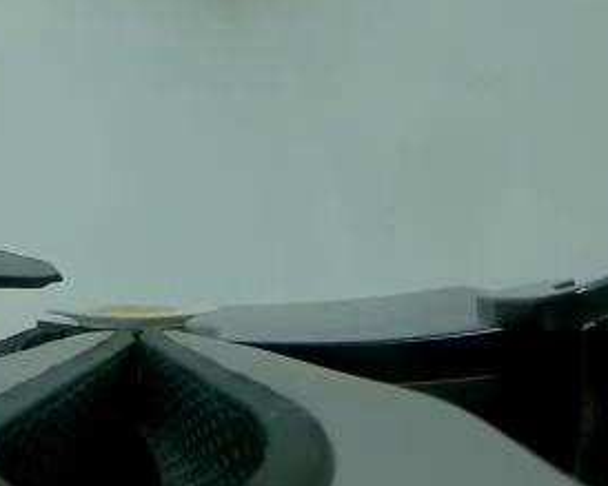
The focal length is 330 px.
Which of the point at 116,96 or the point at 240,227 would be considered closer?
the point at 116,96

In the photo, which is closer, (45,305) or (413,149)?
(45,305)

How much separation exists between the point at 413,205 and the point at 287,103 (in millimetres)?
482

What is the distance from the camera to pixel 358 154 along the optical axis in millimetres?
944

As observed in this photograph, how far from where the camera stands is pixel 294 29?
1015 mm

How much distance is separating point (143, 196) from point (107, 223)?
11.4 cm

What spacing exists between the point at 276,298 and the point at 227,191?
330mm

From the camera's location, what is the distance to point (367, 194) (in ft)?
3.078

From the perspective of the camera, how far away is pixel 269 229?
1019 mm

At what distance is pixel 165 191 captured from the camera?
2.557 ft

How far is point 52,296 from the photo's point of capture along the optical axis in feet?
1.816

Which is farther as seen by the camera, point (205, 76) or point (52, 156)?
point (205, 76)

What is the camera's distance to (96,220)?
2.102 ft

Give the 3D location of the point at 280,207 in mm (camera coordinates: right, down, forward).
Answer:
(-67, -106, 1055)

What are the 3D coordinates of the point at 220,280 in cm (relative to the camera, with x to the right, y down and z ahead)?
(-20.4, 10.0, 86.6)

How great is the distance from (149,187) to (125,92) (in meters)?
0.273

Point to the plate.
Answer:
(132, 318)

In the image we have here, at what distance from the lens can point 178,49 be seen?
2.881 feet
